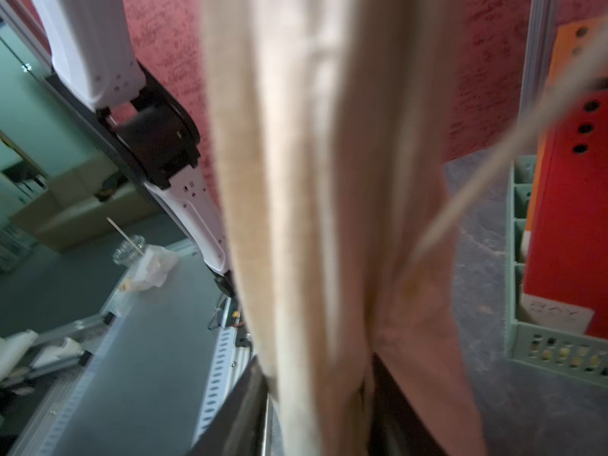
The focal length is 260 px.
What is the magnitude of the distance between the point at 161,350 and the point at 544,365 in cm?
68.8

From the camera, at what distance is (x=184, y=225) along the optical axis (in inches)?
14.59

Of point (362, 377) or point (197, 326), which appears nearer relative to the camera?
point (362, 377)

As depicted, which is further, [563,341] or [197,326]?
[197,326]

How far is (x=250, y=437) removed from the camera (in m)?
0.068

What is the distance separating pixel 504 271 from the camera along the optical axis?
0.412 m

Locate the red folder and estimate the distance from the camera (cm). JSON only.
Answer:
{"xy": [602, 217], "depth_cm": 20.0}

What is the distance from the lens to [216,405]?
453 millimetres

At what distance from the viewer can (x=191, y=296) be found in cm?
69.0

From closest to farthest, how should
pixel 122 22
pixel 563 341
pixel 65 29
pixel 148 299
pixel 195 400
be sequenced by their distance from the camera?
1. pixel 65 29
2. pixel 122 22
3. pixel 563 341
4. pixel 195 400
5. pixel 148 299

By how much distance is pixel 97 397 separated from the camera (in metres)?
0.572

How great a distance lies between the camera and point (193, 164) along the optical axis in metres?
0.341

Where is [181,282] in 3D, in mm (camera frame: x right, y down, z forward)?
(-351, 146, 751)

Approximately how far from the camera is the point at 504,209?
1.620 feet

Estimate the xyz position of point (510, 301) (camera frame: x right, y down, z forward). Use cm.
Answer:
(25.3, 8.4, 30.6)

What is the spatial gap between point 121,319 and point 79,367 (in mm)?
125

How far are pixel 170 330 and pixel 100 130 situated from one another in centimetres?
49.9

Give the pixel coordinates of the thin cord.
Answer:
(503, 157)

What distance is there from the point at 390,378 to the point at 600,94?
0.727 feet

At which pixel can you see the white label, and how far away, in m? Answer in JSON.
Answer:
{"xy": [555, 313], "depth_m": 0.284}
